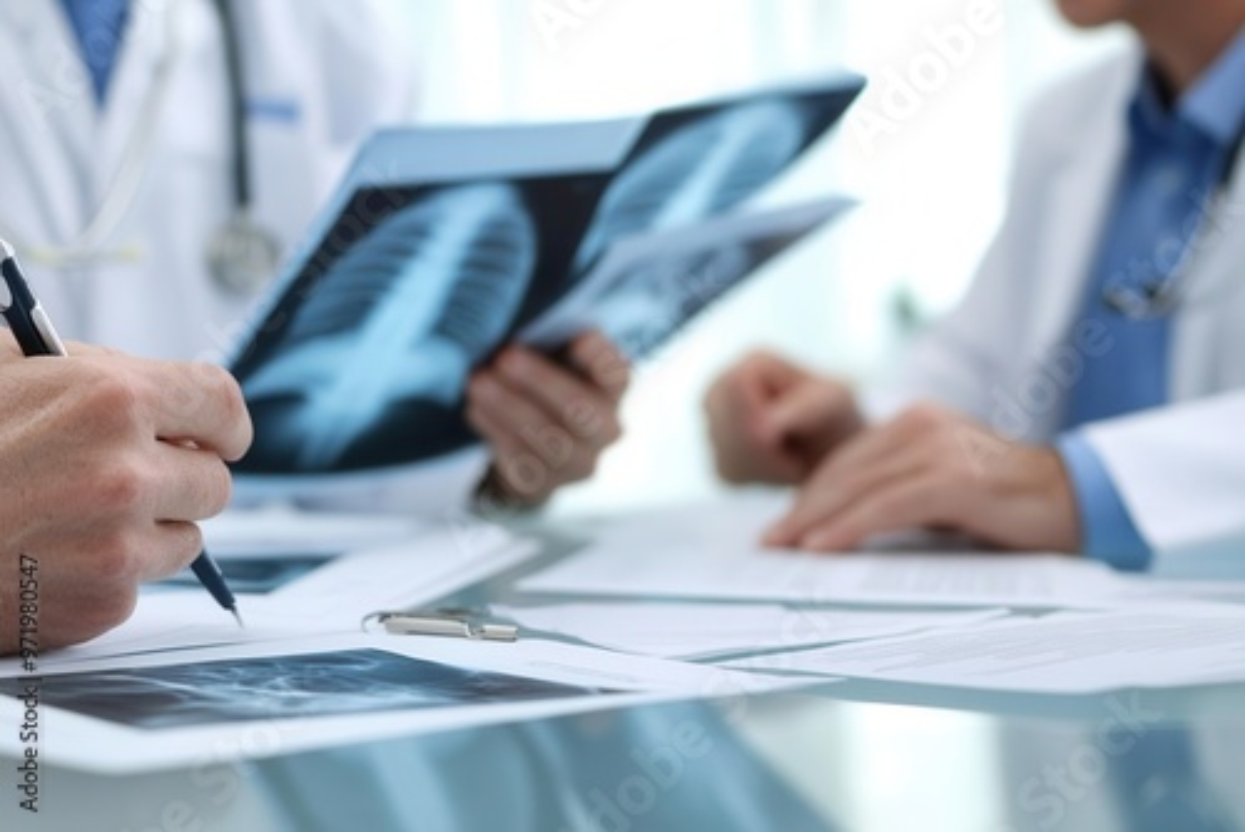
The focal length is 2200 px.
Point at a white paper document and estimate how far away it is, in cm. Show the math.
Position in the image: (808, 579)
Edges: (519, 584), (1116, 584)
Size in the image = 1116 - 519 = 597 px
True size ≈ 29.3 cm
Distance = focal length × true size / size in the image = 2200 × 29.3 / 597 = 108.0 cm
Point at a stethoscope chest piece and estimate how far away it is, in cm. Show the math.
Position in the image: (242, 255)
Edges: (242, 212), (245, 295)
Size in the image = √((245 - 242)² + (295 - 212)²) = 83 px
True size ≈ 5.3 cm
Distance = focal length × true size / size in the image = 2200 × 5.3 / 83 = 140.5 cm
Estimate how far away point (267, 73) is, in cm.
149.3
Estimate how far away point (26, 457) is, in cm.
82.7
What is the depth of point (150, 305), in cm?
142.4
